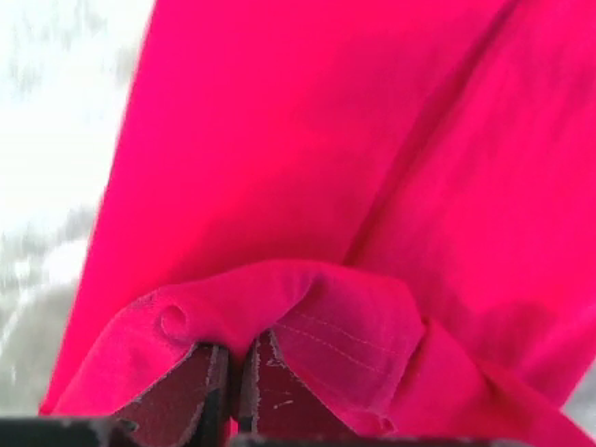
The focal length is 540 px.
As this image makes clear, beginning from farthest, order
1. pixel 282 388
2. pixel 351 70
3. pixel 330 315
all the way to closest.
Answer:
pixel 351 70, pixel 330 315, pixel 282 388

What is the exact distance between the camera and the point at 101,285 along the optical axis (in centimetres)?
19.5

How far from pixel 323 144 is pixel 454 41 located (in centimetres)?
5.2

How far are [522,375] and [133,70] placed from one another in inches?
7.68

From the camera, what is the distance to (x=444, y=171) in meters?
0.195

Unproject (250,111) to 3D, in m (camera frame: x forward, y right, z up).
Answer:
(0.180, -0.016, 0.037)

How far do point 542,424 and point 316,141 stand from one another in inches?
4.95

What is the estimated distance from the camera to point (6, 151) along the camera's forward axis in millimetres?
177

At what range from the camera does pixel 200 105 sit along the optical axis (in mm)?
177

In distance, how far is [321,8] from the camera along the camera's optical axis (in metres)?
0.171

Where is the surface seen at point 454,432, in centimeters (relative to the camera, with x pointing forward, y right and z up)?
(18.8, 5.6, -7.5)

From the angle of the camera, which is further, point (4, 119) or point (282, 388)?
point (4, 119)

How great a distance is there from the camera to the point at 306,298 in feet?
0.493

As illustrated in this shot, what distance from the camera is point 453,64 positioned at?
0.182 meters

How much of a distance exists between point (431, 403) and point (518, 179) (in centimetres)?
8.7

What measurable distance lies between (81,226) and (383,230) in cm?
11.0

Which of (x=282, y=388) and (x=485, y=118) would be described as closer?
(x=282, y=388)

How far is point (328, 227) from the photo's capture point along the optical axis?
19.7cm

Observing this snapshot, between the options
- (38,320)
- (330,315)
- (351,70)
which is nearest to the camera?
(330,315)

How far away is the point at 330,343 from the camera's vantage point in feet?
0.524

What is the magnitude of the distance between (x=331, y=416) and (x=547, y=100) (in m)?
0.154

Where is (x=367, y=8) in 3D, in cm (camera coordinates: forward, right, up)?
(17.2, 2.1, 6.6)

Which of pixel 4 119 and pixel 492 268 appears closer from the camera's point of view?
pixel 4 119
